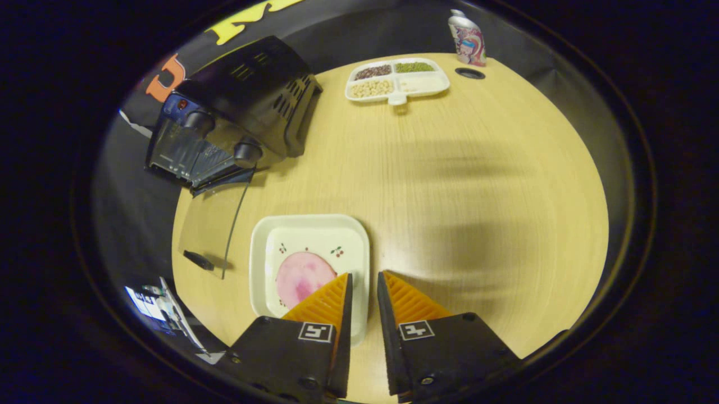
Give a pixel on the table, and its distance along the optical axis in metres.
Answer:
[450,168], 0.153 metres

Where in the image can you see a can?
[467,40]

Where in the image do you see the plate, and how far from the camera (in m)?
(348, 238), 0.168 m

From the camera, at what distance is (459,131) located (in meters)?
0.159

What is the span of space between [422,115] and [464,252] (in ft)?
0.574

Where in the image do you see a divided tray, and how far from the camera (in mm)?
(397, 82), 197 mm

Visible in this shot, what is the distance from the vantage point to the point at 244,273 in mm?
213

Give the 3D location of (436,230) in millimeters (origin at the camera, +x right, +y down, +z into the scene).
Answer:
(64, 23, 142)

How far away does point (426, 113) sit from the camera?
0.588ft

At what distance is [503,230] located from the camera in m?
0.119

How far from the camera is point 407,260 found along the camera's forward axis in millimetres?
144

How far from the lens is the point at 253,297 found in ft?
0.535

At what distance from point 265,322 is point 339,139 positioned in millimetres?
221

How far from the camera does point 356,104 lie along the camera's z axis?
22.5cm

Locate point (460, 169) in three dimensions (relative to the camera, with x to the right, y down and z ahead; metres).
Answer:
(0.093, -0.039, 0.149)

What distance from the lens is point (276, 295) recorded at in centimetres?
17.4

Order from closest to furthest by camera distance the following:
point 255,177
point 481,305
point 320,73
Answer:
point 481,305 < point 255,177 < point 320,73

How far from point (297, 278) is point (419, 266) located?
121 mm

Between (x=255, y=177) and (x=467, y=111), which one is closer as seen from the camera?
(x=467, y=111)

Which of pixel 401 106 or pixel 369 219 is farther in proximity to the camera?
pixel 401 106

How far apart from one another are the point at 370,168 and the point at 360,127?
7.3cm
